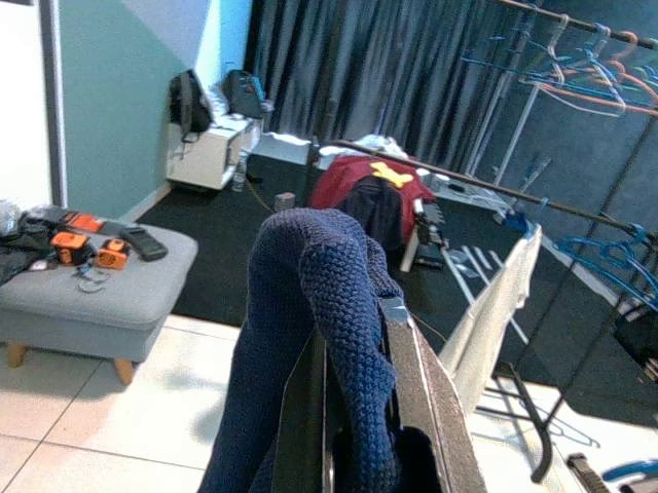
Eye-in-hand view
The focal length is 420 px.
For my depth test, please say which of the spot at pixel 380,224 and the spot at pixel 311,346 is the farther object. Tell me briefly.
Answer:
My answer is the spot at pixel 380,224.
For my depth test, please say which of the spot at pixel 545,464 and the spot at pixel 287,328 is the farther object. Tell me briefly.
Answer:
My answer is the spot at pixel 545,464.
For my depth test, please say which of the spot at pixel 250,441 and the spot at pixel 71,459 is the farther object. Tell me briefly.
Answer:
My answer is the spot at pixel 71,459.
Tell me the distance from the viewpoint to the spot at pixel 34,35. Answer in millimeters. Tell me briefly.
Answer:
Roughly 1147 millimetres.
